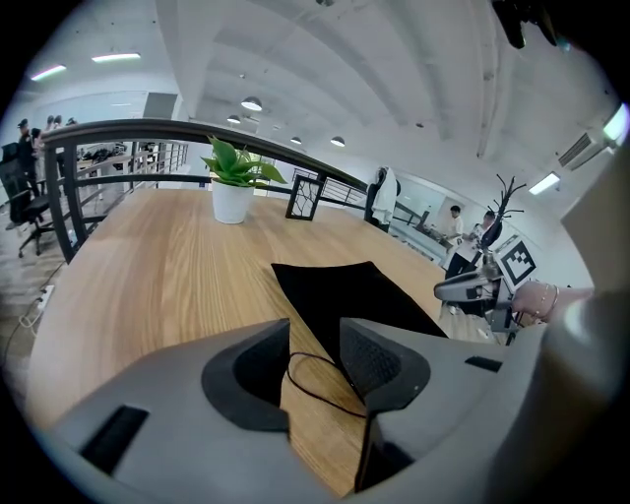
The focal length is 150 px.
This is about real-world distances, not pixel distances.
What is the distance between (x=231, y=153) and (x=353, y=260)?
1.259ft

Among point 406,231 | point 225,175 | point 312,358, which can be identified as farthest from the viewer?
point 406,231

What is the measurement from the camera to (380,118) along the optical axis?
12.215 feet

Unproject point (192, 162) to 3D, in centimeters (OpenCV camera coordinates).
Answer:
(-475.0, -325.9, 427.5)

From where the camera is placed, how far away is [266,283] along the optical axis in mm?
218

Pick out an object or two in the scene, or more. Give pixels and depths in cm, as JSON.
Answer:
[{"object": "bag", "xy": [345, 290], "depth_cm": 25.3}]

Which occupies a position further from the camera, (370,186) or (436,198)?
(436,198)

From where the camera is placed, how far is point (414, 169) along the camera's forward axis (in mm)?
3995

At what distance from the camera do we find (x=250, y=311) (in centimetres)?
16.7

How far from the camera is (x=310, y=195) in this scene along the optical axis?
51.3 centimetres

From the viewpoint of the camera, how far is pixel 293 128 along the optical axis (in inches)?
212.04

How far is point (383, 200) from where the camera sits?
0.942m

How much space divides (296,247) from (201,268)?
8.02 inches

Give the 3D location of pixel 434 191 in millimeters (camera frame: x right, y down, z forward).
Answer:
(3829, -1807, 3879)

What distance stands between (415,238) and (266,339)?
1658 mm

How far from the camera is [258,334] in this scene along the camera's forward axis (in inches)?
2.58

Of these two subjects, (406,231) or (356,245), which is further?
(406,231)

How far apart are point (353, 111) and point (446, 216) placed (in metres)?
4.494
